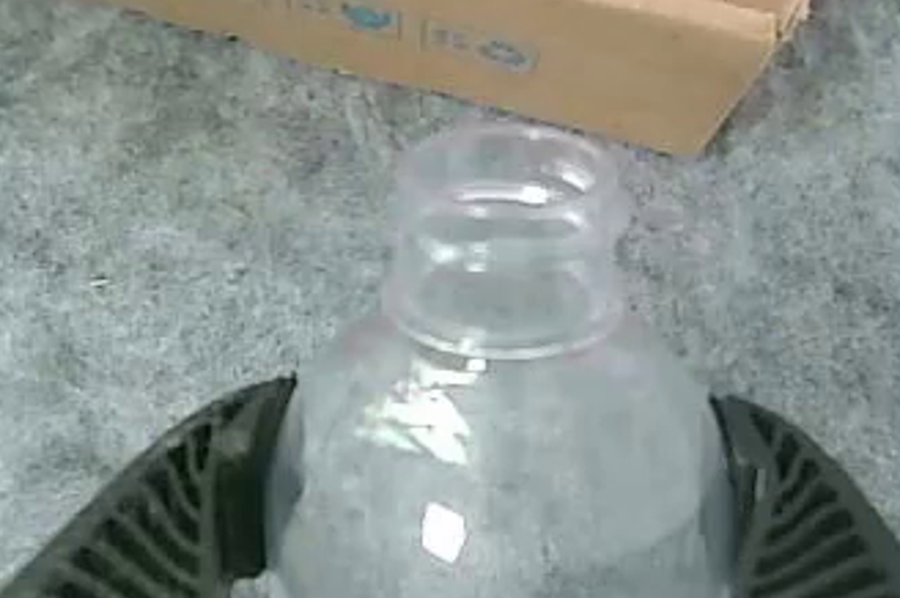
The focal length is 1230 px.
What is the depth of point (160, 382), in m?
0.21
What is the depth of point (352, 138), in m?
0.22
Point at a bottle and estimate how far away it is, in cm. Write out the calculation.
Pixel: (503, 495)
Endpoints: (270, 506), (728, 506)
Size in pixels = 728 - 270 = 458 px
Actual size ≈ 4.5 cm
Depth = focal length · actual size / size in pixels = 1230 · 4.5 / 458 = 12.1 cm
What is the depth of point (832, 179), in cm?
22.1
